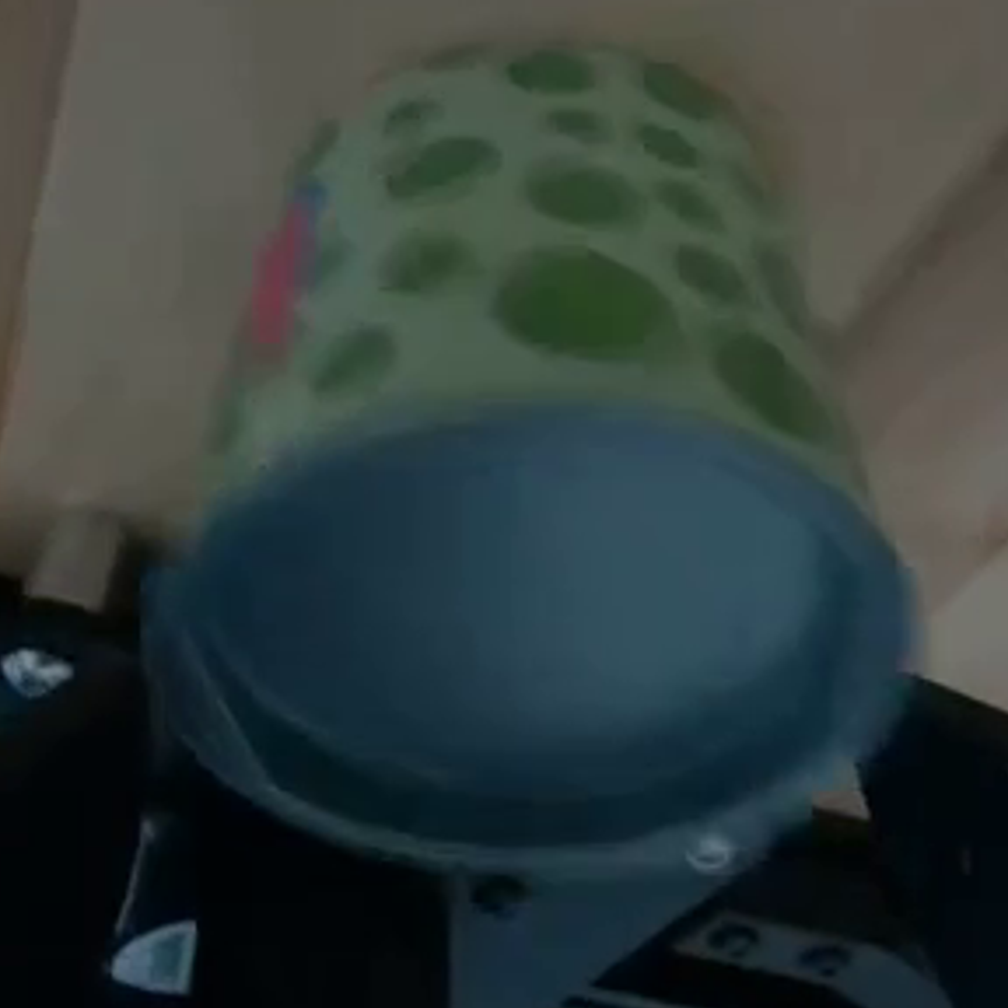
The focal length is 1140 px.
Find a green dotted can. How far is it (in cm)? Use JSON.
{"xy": [540, 558], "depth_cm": 9.1}
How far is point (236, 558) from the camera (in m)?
0.090
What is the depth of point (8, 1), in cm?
11.2
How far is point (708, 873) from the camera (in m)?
0.187
